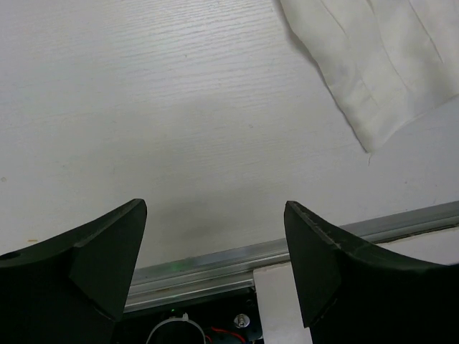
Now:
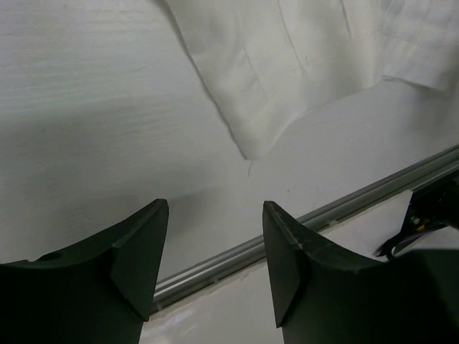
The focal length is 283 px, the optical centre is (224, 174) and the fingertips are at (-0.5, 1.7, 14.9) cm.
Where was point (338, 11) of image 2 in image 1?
[430, 47]
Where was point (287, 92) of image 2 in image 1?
[395, 104]
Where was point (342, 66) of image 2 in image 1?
[438, 82]
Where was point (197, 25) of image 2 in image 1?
[331, 68]
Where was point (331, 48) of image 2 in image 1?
[428, 71]
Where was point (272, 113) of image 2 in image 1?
[385, 118]
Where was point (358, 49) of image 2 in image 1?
[449, 69]
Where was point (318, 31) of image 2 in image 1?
[418, 62]
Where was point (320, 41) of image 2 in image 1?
[419, 68]
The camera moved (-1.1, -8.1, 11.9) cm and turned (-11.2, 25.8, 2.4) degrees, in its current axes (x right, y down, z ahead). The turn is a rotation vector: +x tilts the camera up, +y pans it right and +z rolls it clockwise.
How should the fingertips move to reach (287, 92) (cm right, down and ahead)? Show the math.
Match in image 1: (395, 104)
Lens distortion: small
Corrected for the turn = (395, 104) rotated by (11.2, -25.8, -2.4) degrees = (252, 52)
Shift in y = 52 - 92 = -40 px
Pixels from centre = 52 - 174 = -122 px
Depth = (focal length * move down - pixels from centre * move ahead) / shift = (283 * (-8.1) - (-122) * 11.9) / (-40) = (-2292.3 - (-1451.8)) / (-40) = -840.5 / (-40) = 21.0 cm
Right of the camera = (x - centre x) * depth / focal length = (287 - 224) * 21.0 / 283 = 4.7 cm
Down from the camera = (y - centre y) * depth / focal length = (92 - 174) * 21.0 / 283 = -6.1 cm
Offset = (right, down, depth) - fingertips = (4.7, -6.1, 21.0) - (-0.5, 1.7, 14.9) = (5.2, -7.8, 6.1) cm
Between the fingers? no
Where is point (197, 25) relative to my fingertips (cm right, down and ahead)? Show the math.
Match in image 1: (331, 68)
Lens distortion: small, but the parallax is too slight for a reliable depth
Estimated depth: about 15.4 cm
Right of the camera = (x - centre x) * depth / focal length = (197 - 224) * 15.4 / 283 = -1.5 cm
Down from the camera = (y - centre y) * depth / focal length = (25 - 174) * 15.4 / 283 = -8.1 cm
Offset = (right, down, depth) - fingertips = (-1.5, -8.1, 15.4) - (-0.5, 1.7, 14.9) = (-1.0, -9.8, 0.5) cm
Between the fingers? no
